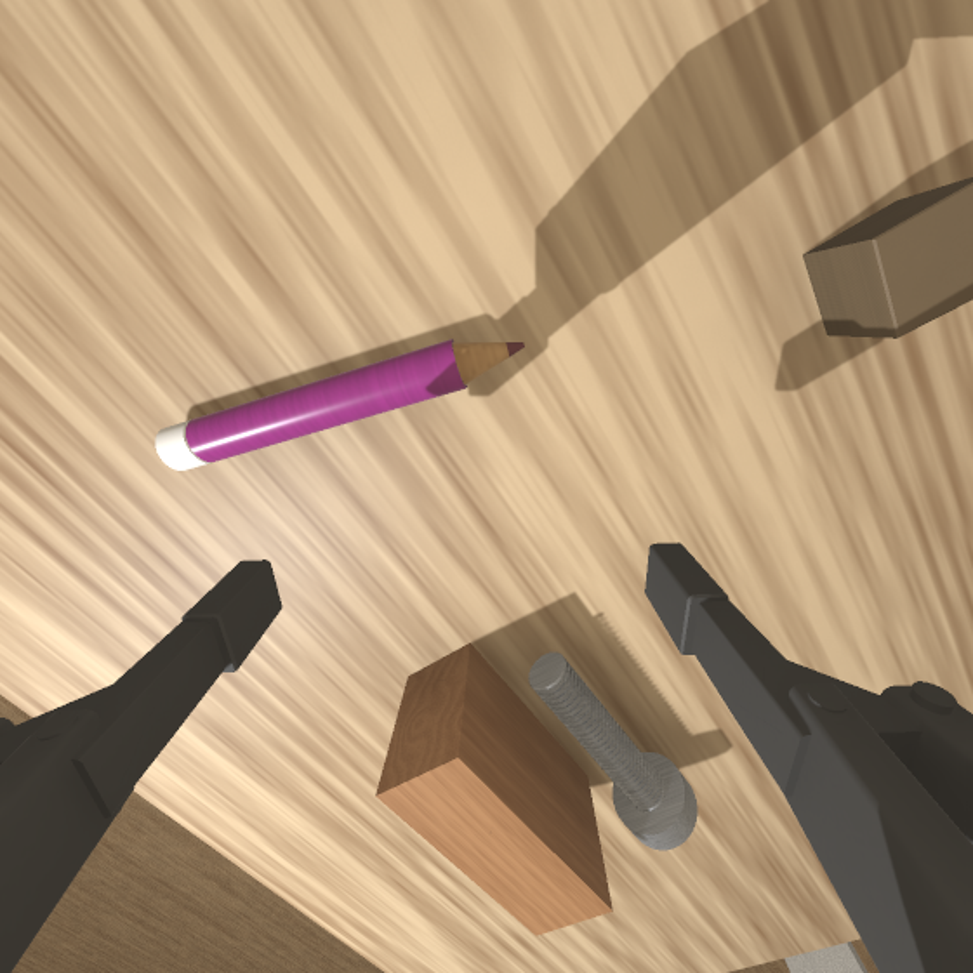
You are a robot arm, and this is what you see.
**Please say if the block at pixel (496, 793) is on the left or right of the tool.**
right

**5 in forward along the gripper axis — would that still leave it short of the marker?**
no

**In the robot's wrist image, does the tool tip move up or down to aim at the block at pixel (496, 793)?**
down

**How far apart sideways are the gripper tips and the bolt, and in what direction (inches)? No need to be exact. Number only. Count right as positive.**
+3

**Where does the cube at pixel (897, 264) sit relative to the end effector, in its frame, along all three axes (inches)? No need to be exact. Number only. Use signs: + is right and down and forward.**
[+5, -3, +1]

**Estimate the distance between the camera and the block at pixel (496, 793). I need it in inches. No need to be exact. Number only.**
6

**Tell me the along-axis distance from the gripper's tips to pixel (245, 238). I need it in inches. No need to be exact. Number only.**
3

